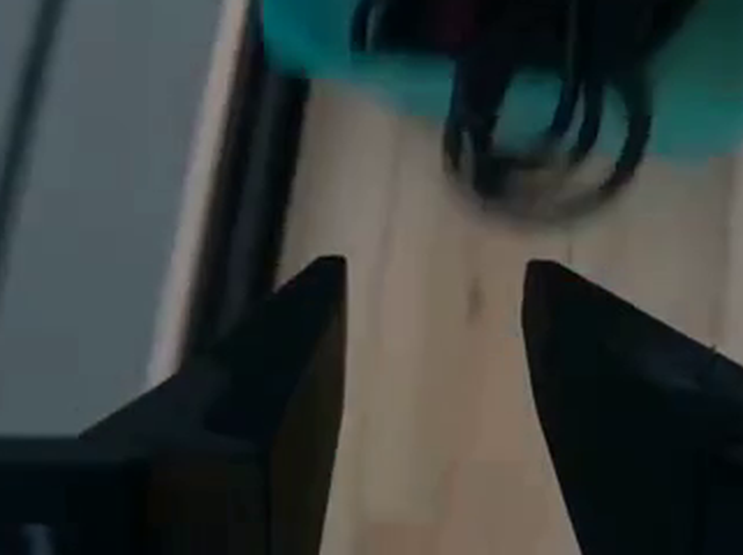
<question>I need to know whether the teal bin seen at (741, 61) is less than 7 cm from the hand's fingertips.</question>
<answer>No</answer>
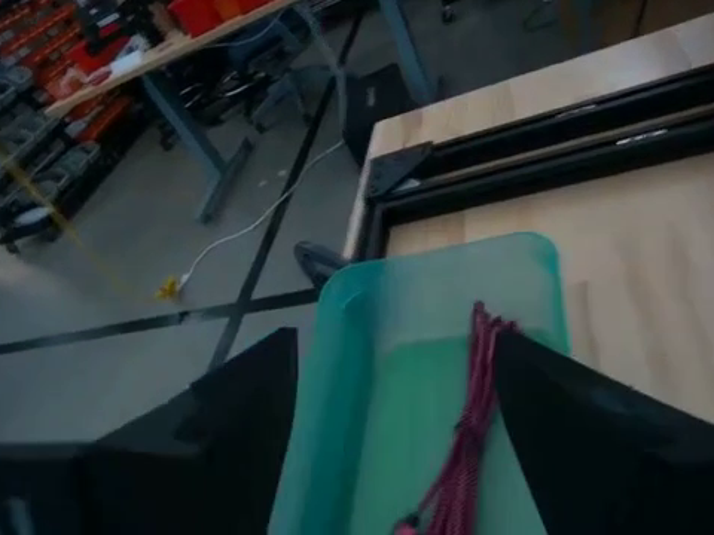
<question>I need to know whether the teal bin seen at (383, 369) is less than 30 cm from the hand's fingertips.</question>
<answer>Yes</answer>
